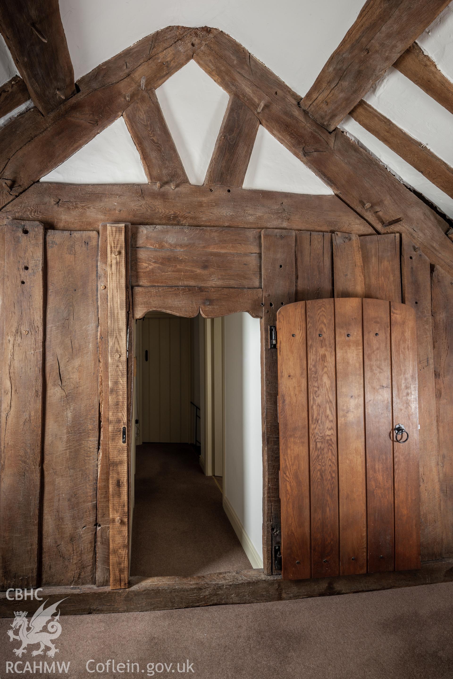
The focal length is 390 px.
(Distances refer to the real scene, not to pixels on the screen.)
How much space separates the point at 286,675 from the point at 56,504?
144cm

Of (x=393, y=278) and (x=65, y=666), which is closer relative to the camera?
(x=65, y=666)

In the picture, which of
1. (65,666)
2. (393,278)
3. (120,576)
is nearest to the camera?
(65,666)

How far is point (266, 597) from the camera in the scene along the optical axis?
2.29 metres

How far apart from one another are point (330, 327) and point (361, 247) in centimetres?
66

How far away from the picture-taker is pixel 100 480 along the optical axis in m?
2.22

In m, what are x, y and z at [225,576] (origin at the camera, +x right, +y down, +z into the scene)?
(0.00, 1.41, 2.31)

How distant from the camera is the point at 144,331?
20.6 feet

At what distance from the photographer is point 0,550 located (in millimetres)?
2133

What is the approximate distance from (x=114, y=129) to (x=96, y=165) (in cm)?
23

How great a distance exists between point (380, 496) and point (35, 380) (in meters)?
2.14

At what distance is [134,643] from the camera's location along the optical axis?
1938mm

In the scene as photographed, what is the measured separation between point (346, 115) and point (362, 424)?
1908mm

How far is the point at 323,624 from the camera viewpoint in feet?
6.85

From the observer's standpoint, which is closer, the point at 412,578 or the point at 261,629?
the point at 261,629

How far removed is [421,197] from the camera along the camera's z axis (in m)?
2.66

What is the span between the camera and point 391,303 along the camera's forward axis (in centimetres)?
238

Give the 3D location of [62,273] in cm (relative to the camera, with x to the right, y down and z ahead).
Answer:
(-95, -38, 226)

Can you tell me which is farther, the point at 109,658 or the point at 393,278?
the point at 393,278

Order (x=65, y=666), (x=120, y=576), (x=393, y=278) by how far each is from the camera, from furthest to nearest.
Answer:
(x=393, y=278) → (x=120, y=576) → (x=65, y=666)

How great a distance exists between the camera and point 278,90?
7.97 ft

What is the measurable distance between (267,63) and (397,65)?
75cm

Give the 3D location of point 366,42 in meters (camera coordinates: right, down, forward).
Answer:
(0.72, -1.54, 2.01)
